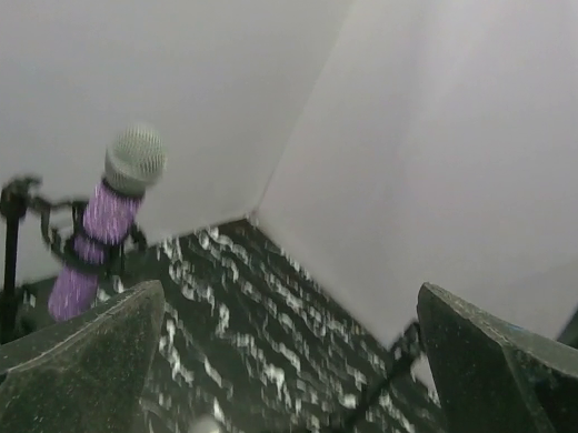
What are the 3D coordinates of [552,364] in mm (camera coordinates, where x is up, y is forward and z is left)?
(-27, 75, -47)

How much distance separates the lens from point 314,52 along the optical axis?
2.786 ft

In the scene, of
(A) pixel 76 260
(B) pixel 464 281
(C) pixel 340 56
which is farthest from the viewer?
(C) pixel 340 56

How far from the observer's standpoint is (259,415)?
0.659m

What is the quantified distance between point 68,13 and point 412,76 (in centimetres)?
54.0

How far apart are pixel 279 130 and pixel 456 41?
0.384 metres

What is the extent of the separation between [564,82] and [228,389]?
68.0 centimetres

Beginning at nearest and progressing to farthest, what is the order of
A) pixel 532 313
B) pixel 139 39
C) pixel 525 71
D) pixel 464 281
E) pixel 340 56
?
pixel 139 39
pixel 525 71
pixel 532 313
pixel 464 281
pixel 340 56

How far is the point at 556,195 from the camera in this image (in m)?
0.663

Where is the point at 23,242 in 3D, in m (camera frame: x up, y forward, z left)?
(-0.039, 0.641, 0.391)

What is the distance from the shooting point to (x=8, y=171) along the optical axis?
562mm

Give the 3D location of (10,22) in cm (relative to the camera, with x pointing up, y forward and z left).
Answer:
(20.3, 46.5, 29.1)

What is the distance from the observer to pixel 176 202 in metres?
0.846

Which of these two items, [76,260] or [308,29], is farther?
[308,29]

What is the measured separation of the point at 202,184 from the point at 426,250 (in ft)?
1.484

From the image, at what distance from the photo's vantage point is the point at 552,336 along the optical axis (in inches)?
27.90

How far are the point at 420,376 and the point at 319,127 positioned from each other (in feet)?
1.816

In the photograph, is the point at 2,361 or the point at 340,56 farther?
the point at 340,56

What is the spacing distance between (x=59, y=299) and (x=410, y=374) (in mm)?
670

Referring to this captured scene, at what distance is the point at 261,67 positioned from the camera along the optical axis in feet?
2.542

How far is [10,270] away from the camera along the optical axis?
459mm

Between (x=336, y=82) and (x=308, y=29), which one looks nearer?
(x=308, y=29)

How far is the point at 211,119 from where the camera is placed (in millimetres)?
771
